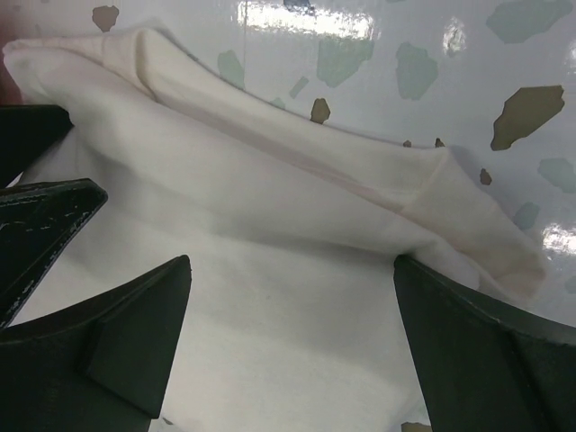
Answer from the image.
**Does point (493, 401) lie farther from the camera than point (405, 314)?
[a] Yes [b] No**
b

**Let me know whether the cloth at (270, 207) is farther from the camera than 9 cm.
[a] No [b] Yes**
b

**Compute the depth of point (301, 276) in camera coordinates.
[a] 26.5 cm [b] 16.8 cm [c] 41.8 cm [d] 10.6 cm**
b

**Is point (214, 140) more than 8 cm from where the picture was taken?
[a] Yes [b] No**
a

